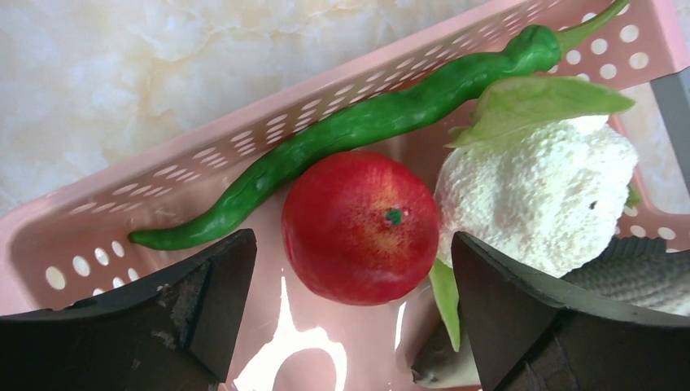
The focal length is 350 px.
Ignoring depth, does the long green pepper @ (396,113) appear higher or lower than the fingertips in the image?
In the image, the long green pepper @ (396,113) appears higher than the fingertips.
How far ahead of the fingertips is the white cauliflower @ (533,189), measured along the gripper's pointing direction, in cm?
1.6 centimeters or so.
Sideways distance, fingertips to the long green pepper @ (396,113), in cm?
Just about 2.3 centimeters right.
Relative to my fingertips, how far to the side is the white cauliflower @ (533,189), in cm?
7.7 centimeters right, approximately.
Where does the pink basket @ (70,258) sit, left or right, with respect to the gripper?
Left.
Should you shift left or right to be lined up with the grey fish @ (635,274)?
I'd say right.
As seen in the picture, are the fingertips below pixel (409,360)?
No.
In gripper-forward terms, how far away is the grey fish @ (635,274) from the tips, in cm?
About 0.6 centimeters along the axis.
